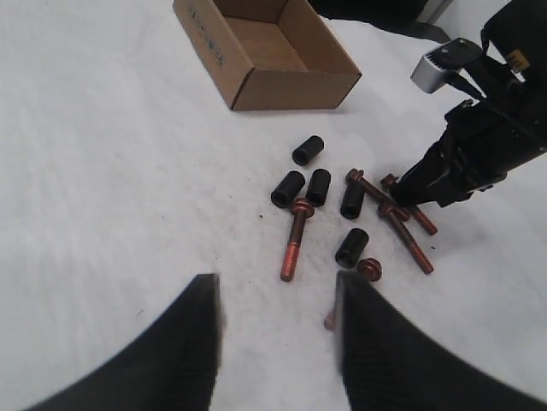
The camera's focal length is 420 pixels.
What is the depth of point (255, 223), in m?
0.319
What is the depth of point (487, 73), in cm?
28.4
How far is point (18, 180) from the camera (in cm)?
25.5
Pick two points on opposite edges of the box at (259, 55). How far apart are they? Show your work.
Physical span ≈ 16.5 cm
Edges: (197, 55), (348, 55)
Span in pixels = 348 − 197 = 151 px
